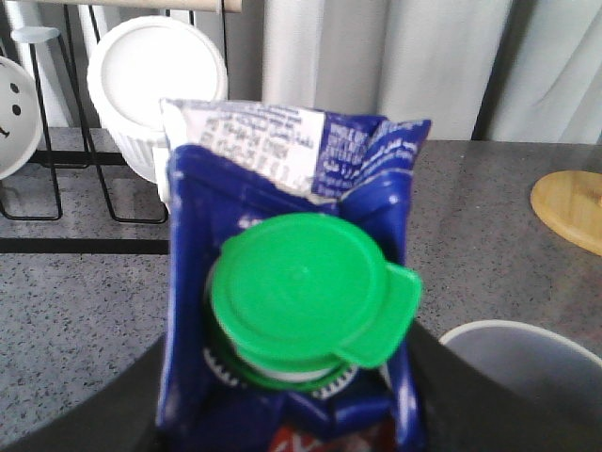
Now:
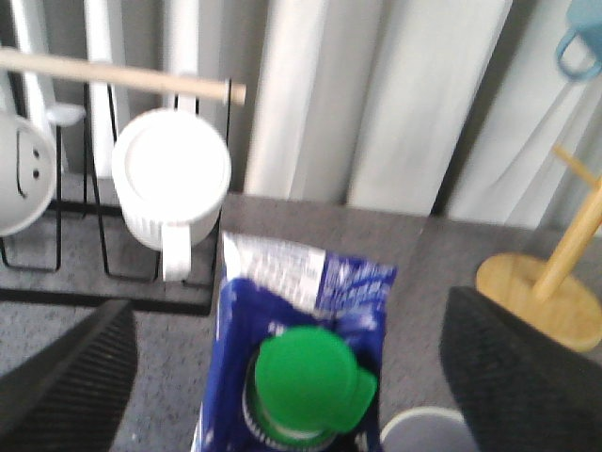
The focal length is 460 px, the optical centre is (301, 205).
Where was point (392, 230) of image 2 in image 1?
[429, 159]
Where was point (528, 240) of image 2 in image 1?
[587, 158]
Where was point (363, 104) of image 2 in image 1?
[385, 14]
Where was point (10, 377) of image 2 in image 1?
on the gripper
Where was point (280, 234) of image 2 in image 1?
hidden
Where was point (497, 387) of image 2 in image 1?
on the gripper
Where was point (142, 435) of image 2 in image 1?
hidden
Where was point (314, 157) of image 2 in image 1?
[334, 84]
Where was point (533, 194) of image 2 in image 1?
[590, 104]
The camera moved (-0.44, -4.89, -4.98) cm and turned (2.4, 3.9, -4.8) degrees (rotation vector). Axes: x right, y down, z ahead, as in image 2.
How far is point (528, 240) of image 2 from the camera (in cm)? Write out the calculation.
Match in image 1: (587, 158)
Lens distortion: small
With the camera's turn undone = (587, 158) rotated by (-2.4, -3.9, 4.8) degrees = (547, 201)
Parallax in y = 201 − 240 = -39 px
Pixels from centre = 201 − 205 = -4 px
Depth = (focal length × move down − pixels from centre × move ahead) ÷ parallax = (460 × (-4.89) − (-4) × (-4.98)) ÷ (-39) = (-2249.4 − 19.92) ÷ (-39) = -2269.32 ÷ (-39) = 58.2 cm
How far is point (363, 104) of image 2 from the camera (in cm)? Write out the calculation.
Match in image 1: (385, 14)
Lens distortion: small
With the camera's turn undone = (385, 14) rotated by (-2.4, -3.9, 4.8) degrees = (366, 44)
Parallax in y = 44 − 104 = -60 px
Pixels from centre = 44 − 205 = -161 px
Depth = (focal length × move down − pixels from centre × move ahead) ÷ parallax = (460 × (-4.89) − (-161) × (-4.98)) ÷ (-60) = (-2249.4 − 801.78) ÷ (-60) = -3051.18 ÷ (-60) = 50.9 cm
